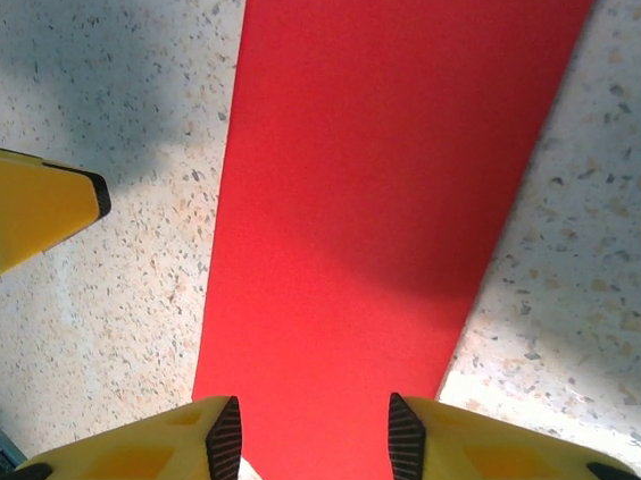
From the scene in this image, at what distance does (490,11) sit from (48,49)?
0.22 m

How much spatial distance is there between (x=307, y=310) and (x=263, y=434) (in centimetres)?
6.1

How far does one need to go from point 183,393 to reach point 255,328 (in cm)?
6.4

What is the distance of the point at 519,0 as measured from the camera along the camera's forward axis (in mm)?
99

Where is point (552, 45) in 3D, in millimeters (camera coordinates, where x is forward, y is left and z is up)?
(97, -50, 42)

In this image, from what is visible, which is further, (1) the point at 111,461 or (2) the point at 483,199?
(2) the point at 483,199

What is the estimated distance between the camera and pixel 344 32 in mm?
125

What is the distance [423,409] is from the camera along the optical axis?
0.08 m

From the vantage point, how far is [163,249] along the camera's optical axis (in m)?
0.19

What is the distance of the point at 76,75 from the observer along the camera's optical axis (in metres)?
0.21

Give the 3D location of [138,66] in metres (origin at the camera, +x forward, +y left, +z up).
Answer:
(0.181, 0.075, 0.071)

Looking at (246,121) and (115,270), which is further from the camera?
(115,270)

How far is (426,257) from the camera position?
121 millimetres

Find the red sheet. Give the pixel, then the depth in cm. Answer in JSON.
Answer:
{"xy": [386, 180], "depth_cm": 12.4}

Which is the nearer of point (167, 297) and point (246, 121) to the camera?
point (246, 121)

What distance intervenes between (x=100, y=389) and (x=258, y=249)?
0.16 meters

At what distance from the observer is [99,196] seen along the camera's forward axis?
149mm

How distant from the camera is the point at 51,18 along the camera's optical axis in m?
0.21
